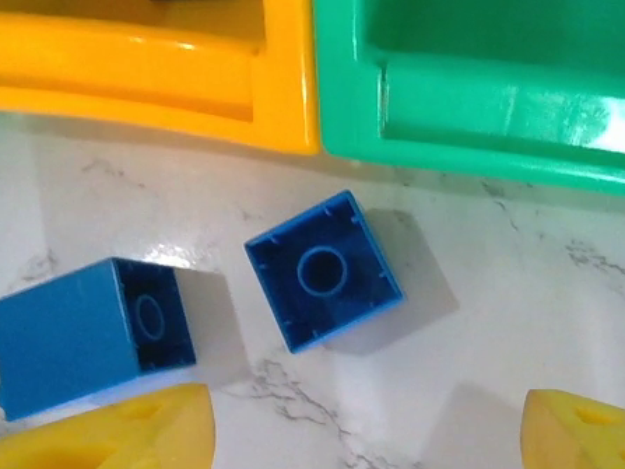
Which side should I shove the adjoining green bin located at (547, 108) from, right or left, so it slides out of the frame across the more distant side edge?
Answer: right
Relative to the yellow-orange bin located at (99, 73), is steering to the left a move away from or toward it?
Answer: toward
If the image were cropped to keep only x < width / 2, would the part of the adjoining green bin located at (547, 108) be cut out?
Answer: yes
